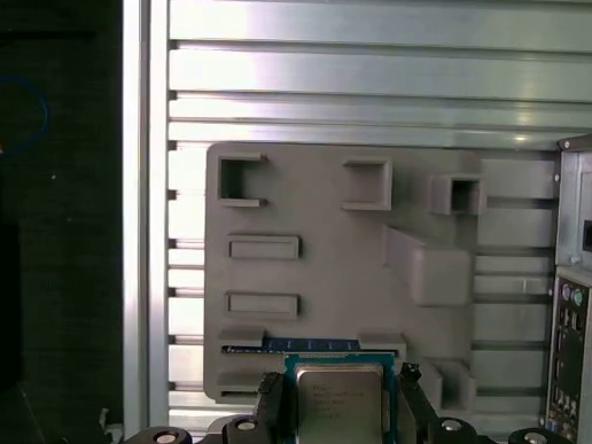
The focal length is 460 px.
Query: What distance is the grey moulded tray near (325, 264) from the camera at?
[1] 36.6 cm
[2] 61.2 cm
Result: [1] 36.6 cm
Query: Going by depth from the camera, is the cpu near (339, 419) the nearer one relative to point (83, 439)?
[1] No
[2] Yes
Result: [2] Yes
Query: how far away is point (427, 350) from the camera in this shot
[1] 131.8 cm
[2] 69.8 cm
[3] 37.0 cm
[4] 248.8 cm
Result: [3] 37.0 cm
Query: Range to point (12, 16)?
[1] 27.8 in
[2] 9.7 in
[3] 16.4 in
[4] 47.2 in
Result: [4] 47.2 in
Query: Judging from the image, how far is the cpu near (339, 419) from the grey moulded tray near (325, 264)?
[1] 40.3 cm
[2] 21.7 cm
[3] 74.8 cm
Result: [2] 21.7 cm
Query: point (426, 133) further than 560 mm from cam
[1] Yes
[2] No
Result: [2] No
